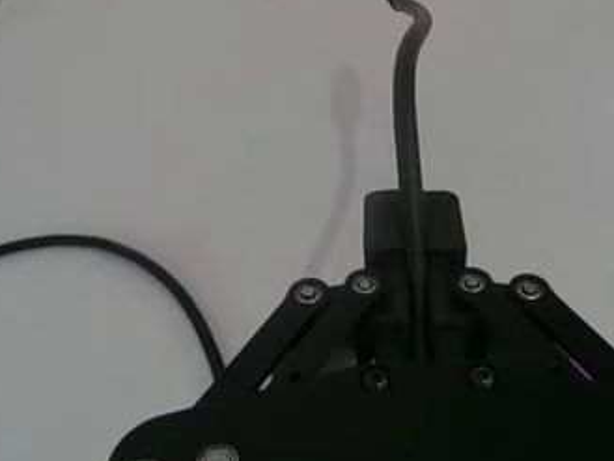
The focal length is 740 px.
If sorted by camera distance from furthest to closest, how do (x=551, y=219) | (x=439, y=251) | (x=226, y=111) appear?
(x=226, y=111) > (x=551, y=219) > (x=439, y=251)

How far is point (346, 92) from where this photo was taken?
29.7cm

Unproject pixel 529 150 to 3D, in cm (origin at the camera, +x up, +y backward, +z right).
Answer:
(2.9, -25.7, 8.0)

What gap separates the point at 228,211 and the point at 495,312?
0.16 metres

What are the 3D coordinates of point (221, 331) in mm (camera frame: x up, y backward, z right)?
(-33, -254, -28)

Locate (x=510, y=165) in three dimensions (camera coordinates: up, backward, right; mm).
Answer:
(23, -256, 73)

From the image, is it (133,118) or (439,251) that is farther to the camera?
(133,118)

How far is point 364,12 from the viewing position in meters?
0.32

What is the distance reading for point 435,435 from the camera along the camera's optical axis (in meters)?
0.10

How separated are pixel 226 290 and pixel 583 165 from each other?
13.2 cm

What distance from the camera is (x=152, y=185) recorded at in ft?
0.98

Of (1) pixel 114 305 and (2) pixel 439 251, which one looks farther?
(1) pixel 114 305

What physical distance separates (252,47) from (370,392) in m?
0.24

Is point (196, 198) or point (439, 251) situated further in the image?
point (196, 198)

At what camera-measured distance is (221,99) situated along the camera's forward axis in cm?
31.5

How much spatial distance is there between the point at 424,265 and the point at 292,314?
1.14 inches

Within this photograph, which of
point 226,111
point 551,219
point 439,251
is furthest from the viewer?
point 226,111

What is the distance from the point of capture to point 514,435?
0.10 m

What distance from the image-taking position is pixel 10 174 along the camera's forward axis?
32.6cm

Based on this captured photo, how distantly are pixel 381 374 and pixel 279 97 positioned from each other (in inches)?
8.27

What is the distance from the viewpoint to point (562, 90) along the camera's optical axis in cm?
26.5

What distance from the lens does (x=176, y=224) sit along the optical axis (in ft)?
0.93

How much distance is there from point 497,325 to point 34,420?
176 millimetres
